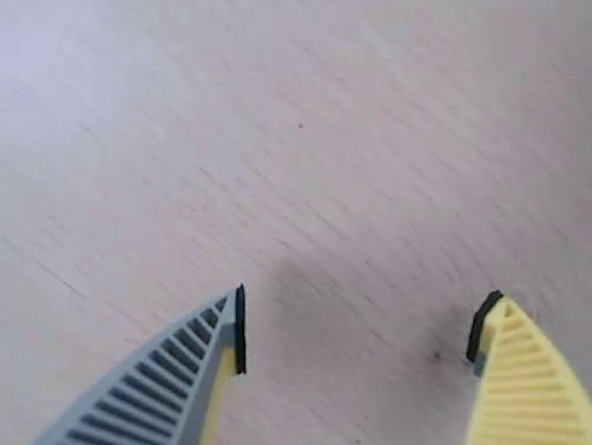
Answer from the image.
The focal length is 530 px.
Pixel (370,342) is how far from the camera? It's 14.3 cm away.
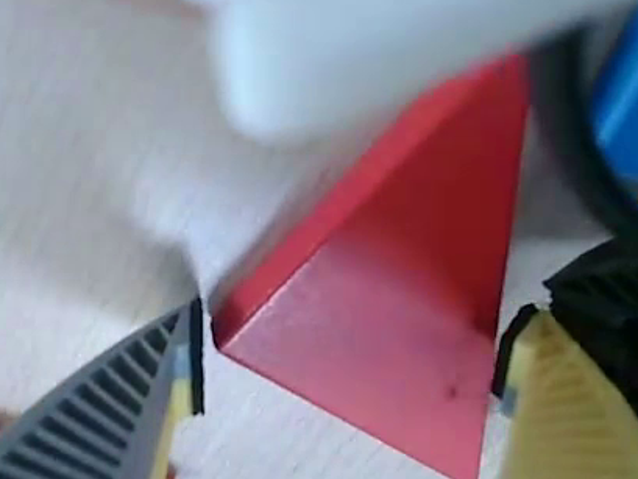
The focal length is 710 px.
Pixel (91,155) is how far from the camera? It's 10.3 cm away.
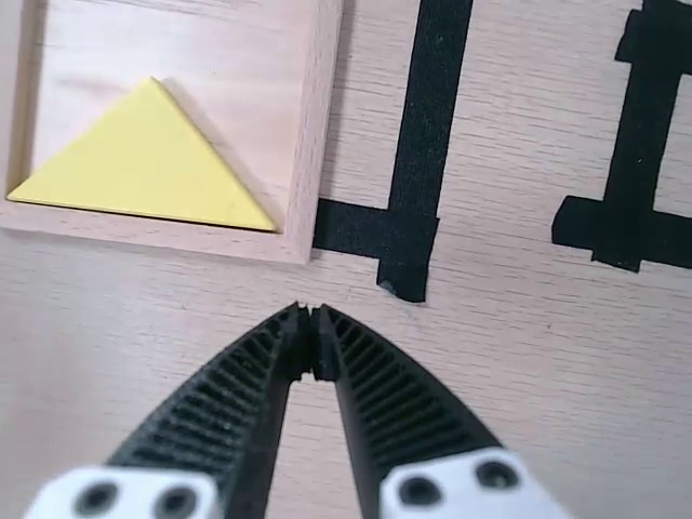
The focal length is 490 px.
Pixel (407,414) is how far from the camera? It's 9.3 cm away.
